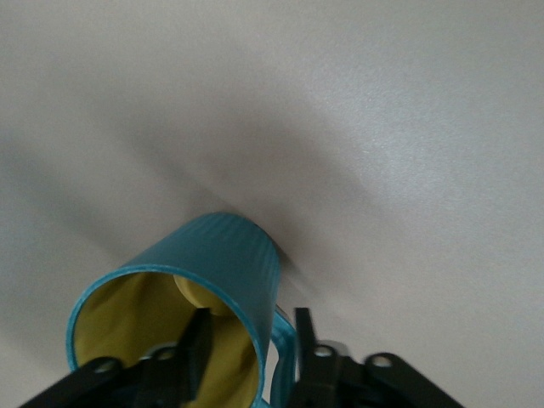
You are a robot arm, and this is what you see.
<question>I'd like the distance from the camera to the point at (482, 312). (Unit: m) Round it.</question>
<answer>I'd say 0.20 m.</answer>
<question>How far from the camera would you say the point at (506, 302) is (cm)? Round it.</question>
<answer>20 cm or so.</answer>
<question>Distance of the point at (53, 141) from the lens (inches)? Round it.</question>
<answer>8 in.</answer>
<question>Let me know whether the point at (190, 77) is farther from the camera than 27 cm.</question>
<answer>no</answer>
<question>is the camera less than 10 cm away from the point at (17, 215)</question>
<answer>no</answer>
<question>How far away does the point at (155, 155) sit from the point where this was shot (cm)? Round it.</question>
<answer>Close to 20 cm.</answer>
